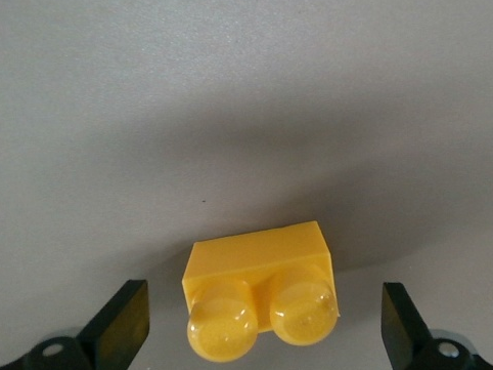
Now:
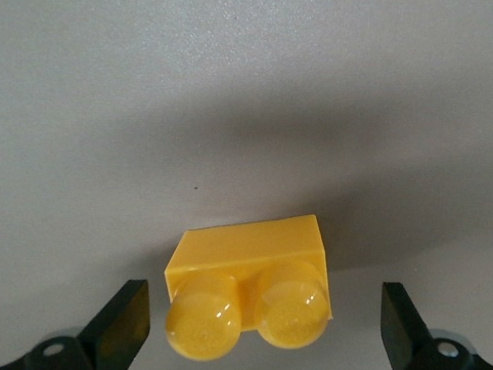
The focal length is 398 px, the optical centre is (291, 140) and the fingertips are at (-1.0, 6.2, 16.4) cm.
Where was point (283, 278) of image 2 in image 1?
[294, 280]
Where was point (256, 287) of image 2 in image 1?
[268, 290]
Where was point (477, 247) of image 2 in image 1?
[467, 243]
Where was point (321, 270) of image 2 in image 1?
[328, 271]
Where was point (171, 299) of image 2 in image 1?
[189, 306]
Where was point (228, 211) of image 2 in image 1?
[235, 220]
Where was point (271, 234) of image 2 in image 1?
[278, 240]
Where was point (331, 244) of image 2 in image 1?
[334, 246]
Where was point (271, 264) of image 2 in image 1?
[281, 269]
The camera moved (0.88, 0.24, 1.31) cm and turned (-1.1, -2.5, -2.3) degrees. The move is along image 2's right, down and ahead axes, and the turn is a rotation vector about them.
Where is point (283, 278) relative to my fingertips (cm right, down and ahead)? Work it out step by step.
Match in image 1: (294, 280)
Lens distortion: small
With the camera's turn undone = (294, 280) rotated by (1.1, 2.5, 2.3) degrees = (306, 272)
Parallax in x = 306 - 283 = 23 px
Pixels from centre = 306 - 291 = 15 px
Depth = (focal length · move right - pixels from centre · move ahead) / parallax = (398 · 0.88 - 15 · 1.31) / 23 = (350.24 - 19.65) / 23 = 330.59 / 23 = 14.4 cm
Right of the camera = (x - centre x) · depth / focal length = (283 - 291) · 14.4 / 398 = -0.3 cm
Down from the camera = (y - centre y) · depth / focal length = (278 - 140) · 14.4 / 398 = 5.0 cm
Offset = (right, down, depth) - fingertips = (-0.3, 5.0, 14.4) - (-1.0, 6.2, 16.4) = (0.7, -1.2, -2.0) cm
Between the fingers? maybe
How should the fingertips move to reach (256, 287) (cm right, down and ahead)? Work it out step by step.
Match in image 1: (268, 290)
Lens distortion: small
With the camera's turn undone = (268, 290) rotated by (1.1, 2.5, 2.3) degrees = (280, 280)
Parallax in x = 280 - 256 = 24 px
Pixels from centre = 280 - 291 = -11 px
Depth = (focal length · move right - pixels from centre · move ahead) / parallax = (398 · 0.88 - (-11) · 1.31) / 24 = (350.24 - (-14.41)) / 24 = 364.65 / 24 = 15.2 cm
Right of the camera = (x - centre x) · depth / focal length = (256 - 291) · 15.2 / 398 = -1.3 cm
Down from the camera = (y - centre y) · depth / focal length = (287 - 140) · 15.2 / 398 = 5.6 cm
Offset = (right, down, depth) - fingertips = (-1.3, 5.6, 15.2) - (-1.0, 6.2, 16.4) = (-0.3, -0.6, -1.2) cm
Between the fingers? yes
